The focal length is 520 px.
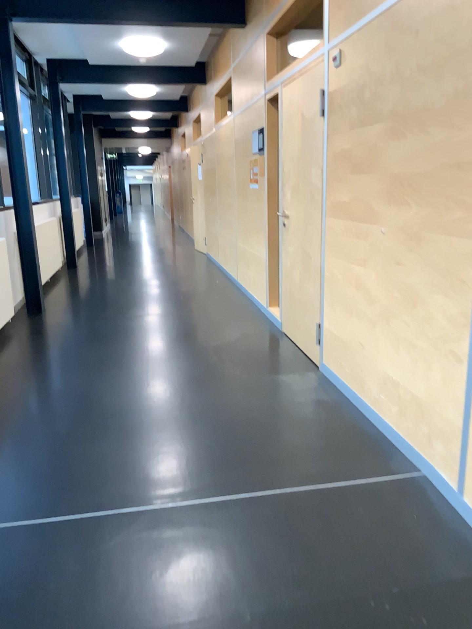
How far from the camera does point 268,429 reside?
284 cm

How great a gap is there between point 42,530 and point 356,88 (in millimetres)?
2629

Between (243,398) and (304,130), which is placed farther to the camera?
(304,130)

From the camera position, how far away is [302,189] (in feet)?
12.8

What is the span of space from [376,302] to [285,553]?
4.51 ft

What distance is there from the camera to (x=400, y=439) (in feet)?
8.43

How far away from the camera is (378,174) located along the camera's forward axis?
2.62 metres

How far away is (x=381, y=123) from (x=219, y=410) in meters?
1.80

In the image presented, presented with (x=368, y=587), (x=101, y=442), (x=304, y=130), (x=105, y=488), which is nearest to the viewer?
(x=368, y=587)

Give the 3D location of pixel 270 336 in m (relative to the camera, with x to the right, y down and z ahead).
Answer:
(0.31, 0.26, 4.64)

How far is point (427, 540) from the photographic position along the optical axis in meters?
1.97

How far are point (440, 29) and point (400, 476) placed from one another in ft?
6.16

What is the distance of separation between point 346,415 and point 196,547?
135 centimetres

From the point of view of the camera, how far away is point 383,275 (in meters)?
2.65

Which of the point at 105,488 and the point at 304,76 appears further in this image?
the point at 304,76

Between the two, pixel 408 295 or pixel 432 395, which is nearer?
pixel 432 395

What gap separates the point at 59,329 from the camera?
4824 mm

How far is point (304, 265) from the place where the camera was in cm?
393

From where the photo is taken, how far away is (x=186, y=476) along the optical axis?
94.1 inches

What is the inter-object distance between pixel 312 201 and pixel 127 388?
1.79 meters

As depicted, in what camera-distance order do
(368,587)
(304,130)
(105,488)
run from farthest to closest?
(304,130) > (105,488) > (368,587)

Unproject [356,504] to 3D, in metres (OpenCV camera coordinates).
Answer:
(0.51, 0.82, 2.18)

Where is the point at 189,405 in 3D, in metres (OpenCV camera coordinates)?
(-0.28, 0.60, 3.18)
